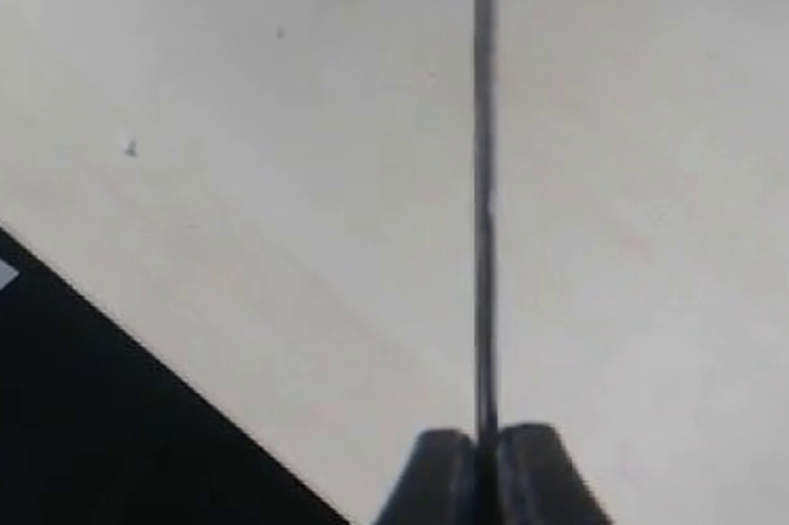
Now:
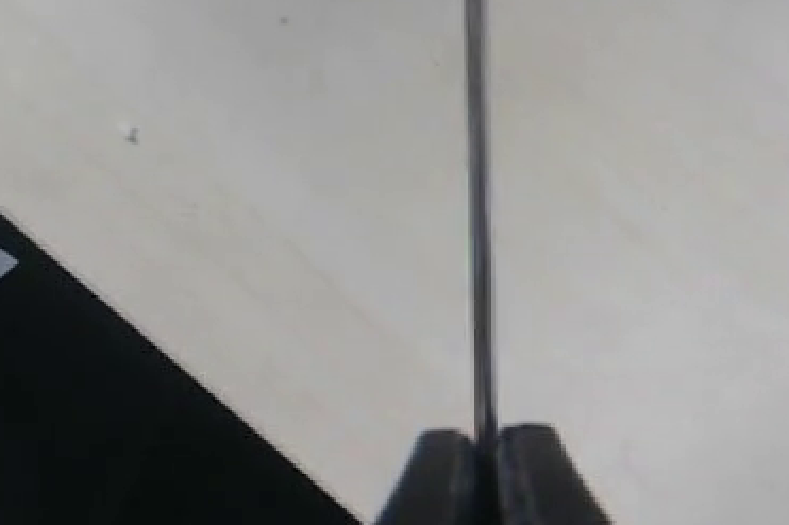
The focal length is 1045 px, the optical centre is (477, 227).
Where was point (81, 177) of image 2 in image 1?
[82, 189]
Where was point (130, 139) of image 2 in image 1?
[129, 152]
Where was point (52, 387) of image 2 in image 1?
[52, 398]
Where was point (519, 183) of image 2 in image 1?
[518, 193]
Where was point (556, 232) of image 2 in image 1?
[554, 241]
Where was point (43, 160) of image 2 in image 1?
[44, 172]
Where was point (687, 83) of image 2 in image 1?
[684, 93]
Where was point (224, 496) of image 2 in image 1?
[224, 506]
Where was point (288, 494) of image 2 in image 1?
[288, 503]
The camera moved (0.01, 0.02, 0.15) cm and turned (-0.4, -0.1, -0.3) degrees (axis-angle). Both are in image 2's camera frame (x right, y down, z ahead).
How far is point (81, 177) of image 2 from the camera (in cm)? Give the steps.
Match in image 1: (82, 189)
Lens distortion: small
Corrected for the turn = (82, 189) rotated by (0.4, 0.1, 0.3) degrees = (84, 180)
Parallax in x = 84 - 81 = 3 px, too small to triangulate
Estimated depth ≈ 23.9 cm
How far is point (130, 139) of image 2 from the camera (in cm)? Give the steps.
Match in image 1: (129, 152)
Lens distortion: small
Corrected for the turn = (129, 152) rotated by (0.4, 0.1, 0.3) degrees = (131, 143)
Parallax in y = 143 - 139 = 4 px, too small to triangulate
Estimated depth ≈ 23.4 cm
